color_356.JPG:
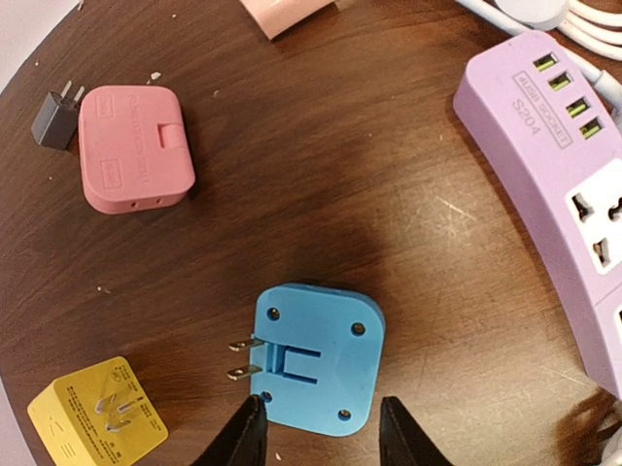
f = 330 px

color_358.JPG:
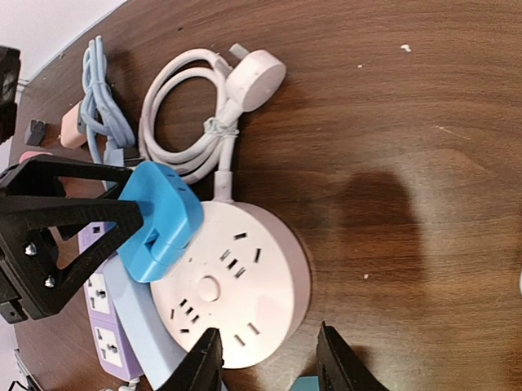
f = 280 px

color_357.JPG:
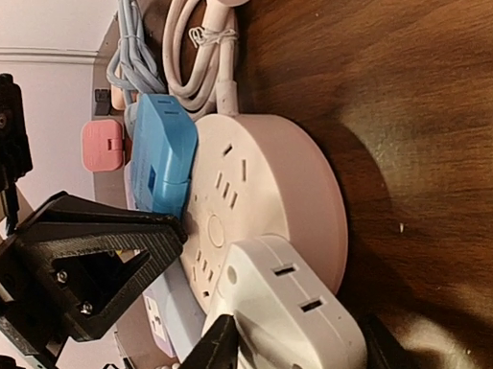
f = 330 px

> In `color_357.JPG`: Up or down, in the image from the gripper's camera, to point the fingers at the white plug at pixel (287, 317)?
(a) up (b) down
a
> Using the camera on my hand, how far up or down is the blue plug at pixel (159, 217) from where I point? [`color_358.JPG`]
Up: 0.7 inches
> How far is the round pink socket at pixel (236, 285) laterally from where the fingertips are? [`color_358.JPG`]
Left: 0.7 inches
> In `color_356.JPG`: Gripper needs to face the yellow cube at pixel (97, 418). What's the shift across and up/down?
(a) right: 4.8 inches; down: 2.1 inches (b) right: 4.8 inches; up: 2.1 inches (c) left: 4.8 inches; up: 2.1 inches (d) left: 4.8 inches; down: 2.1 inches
d
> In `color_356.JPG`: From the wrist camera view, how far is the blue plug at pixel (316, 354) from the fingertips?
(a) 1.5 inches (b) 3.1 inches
a
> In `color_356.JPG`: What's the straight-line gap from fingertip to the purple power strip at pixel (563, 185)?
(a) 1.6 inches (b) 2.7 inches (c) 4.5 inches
c
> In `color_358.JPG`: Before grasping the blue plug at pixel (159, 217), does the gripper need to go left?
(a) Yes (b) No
a
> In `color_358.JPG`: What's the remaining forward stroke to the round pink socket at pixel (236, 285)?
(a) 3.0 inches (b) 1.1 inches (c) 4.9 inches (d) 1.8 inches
d
